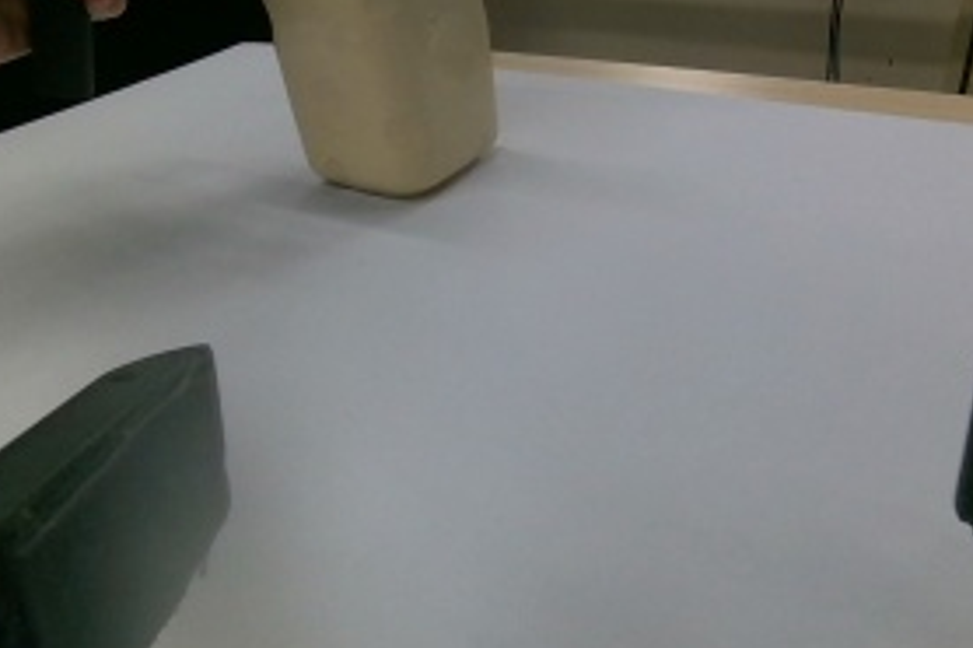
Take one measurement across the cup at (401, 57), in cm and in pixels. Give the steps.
Actual size ≈ 9.7 cm
Edges: (288, 87), (487, 35)
Apparent size = sqrt((487 - 288)^2 + (87 - 35)^2) = 206 px
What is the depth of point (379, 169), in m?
0.357
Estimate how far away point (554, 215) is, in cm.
33.7
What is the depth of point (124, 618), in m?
0.068
